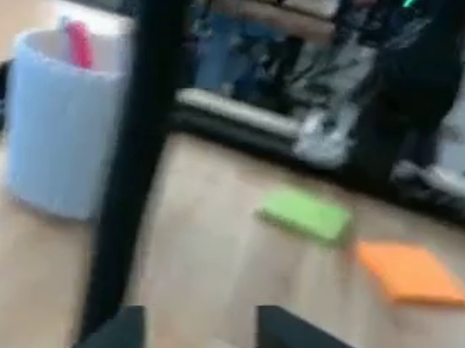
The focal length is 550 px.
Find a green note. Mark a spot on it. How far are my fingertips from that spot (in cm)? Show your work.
Where the fingertips would meet: at (208, 331), depth ≈ 11.0 cm
Green note: at (292, 207), depth ≈ 52.1 cm
Forward = object depth - fingertip depth = 52.1 - 11.0 = 41.1 cm
Right of the fingertips ≈ 11.8 cm
Down from the fingertips ≈ -4.5 cm
Distance = sqrt(forward^2 + right^2 + down^2) = sqrt(41.1^2 + 11.8^2 + (-4.5)^2) = 43.0 cm
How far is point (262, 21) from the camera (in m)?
1.808
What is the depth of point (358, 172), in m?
0.591
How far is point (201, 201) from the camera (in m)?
0.505
